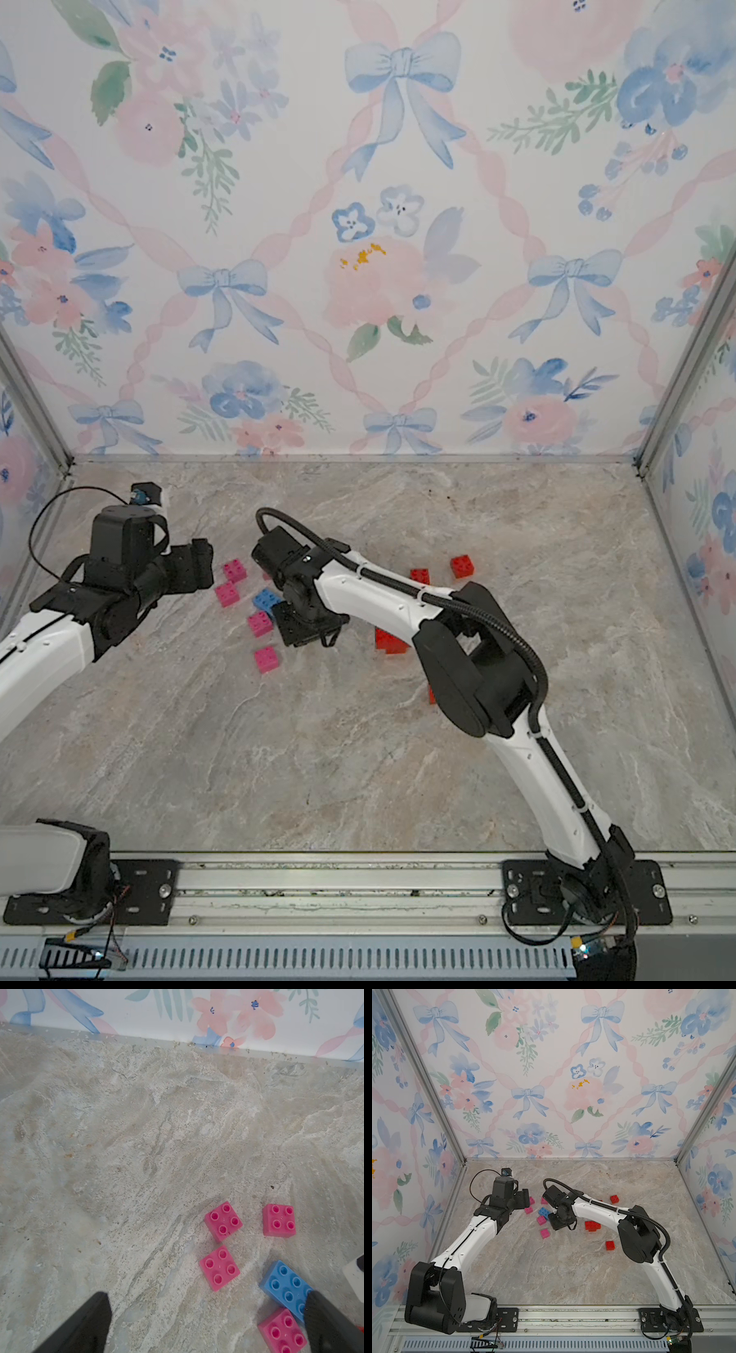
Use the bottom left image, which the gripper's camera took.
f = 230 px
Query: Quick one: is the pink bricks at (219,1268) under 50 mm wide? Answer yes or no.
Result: Yes.
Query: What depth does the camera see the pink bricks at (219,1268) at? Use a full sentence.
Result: The distance between the lens and the pink bricks at (219,1268) is 0.239 m.
